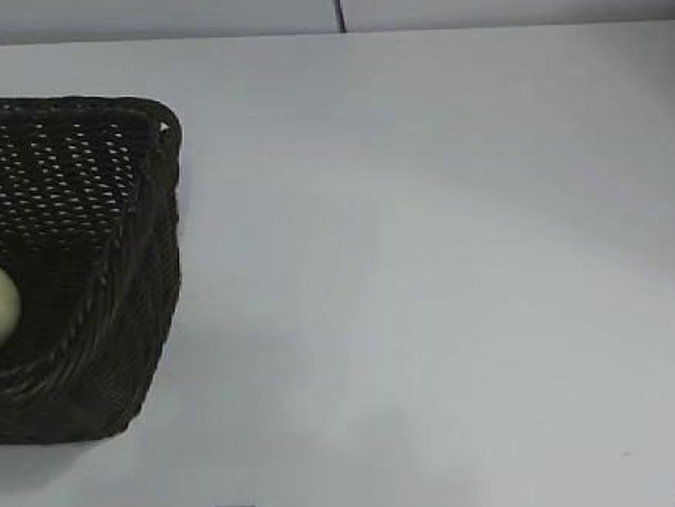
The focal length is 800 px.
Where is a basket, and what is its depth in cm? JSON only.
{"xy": [60, 183], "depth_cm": 45.5}
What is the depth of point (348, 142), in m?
0.581
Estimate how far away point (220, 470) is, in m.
0.397
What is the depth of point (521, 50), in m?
0.662
